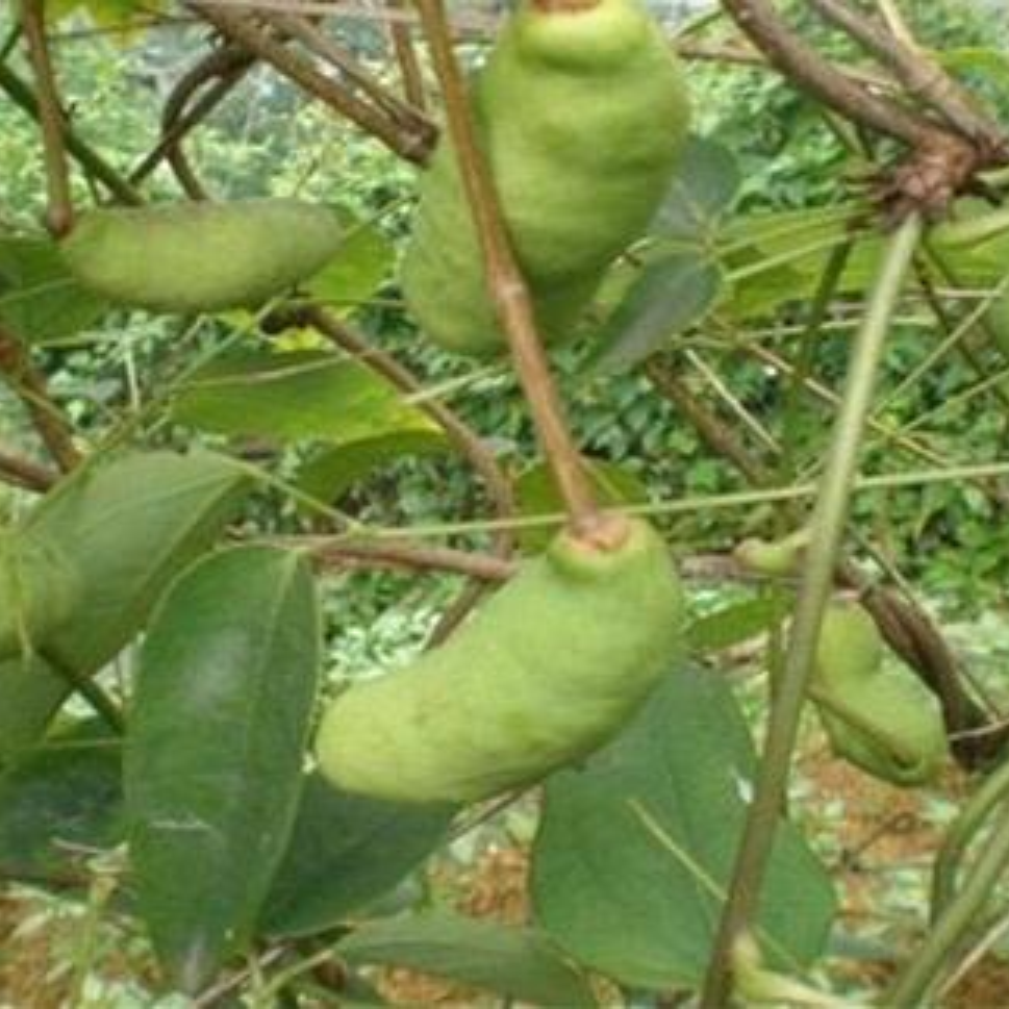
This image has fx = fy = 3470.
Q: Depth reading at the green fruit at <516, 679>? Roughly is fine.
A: Approximately 66 cm.
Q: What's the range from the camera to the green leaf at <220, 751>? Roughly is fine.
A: Maybe 82 cm.
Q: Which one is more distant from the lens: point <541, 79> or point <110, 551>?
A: It's point <110, 551>.
